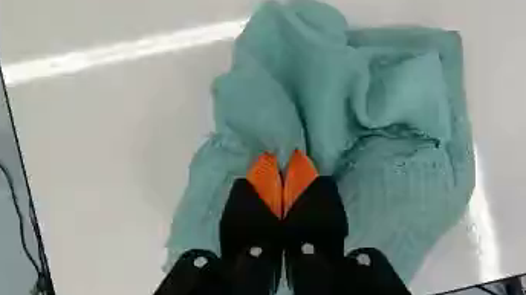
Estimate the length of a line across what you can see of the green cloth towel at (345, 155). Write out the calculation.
Physical span ≈ 14.9 cm
Endpoints: (216, 124), (473, 187)
Span in pixels = √((473 − 216)² + (187 − 124)²) = 265 px
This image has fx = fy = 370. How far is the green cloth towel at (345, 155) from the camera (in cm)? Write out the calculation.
Depth = focal length × physical span / span in pixels = 370 × 14.9 / 265 = 20.8 cm
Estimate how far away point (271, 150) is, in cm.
19.4
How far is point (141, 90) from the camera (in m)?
0.25
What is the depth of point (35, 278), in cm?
103.6
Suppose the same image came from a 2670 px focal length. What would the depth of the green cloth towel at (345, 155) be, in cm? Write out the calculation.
Depth = focal length × physical span / span in pixels = 2670 × 14.9 / 265 = 150.1 cm
